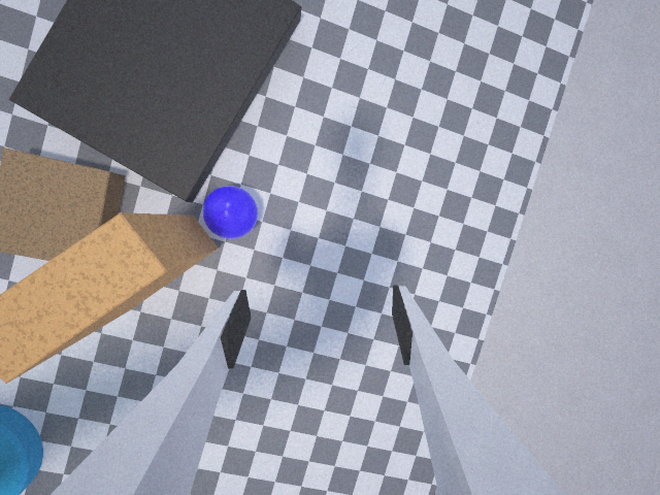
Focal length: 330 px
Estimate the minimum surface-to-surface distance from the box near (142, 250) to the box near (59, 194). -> Around 6 mm
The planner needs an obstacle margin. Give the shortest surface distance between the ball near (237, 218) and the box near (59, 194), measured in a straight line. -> Around 71 mm
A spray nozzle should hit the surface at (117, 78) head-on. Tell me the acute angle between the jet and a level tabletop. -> Around 90°
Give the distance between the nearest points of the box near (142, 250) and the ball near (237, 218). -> Around 8 mm
